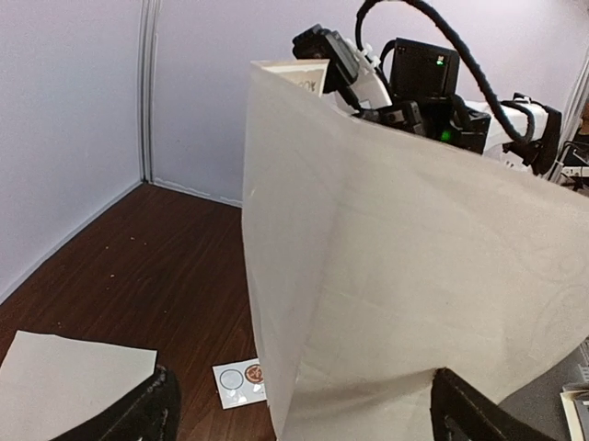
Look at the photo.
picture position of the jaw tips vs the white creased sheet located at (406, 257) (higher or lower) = lower
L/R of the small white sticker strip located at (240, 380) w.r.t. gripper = left
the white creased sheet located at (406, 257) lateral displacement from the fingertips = 24 millimeters to the right
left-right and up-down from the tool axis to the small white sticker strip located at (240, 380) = 89 millimeters to the left; 261 millimeters down
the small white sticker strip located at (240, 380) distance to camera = 385 millimeters
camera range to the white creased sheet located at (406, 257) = 72 millimeters
